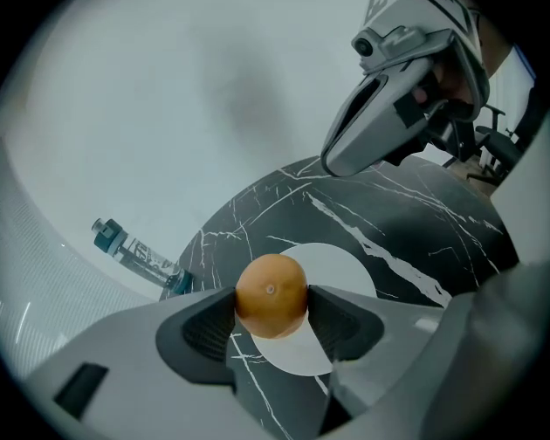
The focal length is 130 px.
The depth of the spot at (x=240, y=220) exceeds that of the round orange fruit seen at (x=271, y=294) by 10.8 inches.
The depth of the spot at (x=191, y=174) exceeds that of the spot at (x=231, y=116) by 4.1 inches.
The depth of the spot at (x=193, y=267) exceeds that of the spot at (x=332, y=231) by 5.3 inches.
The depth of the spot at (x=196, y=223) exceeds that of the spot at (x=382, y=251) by 19.8 inches.
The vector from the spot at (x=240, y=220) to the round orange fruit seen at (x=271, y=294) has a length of 11.5 inches.
